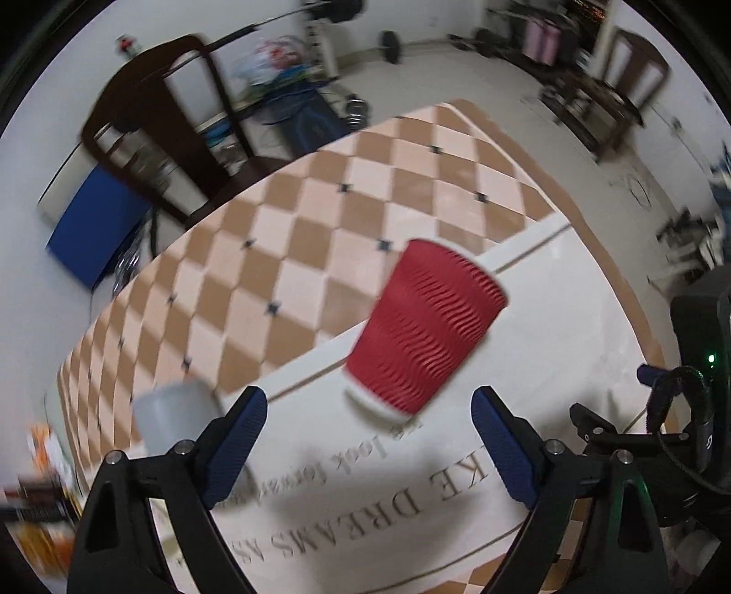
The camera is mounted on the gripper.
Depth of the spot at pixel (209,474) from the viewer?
6.3 cm.
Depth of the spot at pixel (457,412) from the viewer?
21.5 cm.
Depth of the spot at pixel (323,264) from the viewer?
26.3 cm.
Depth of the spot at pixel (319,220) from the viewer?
27.6 cm.
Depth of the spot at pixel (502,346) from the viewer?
22.4 cm.
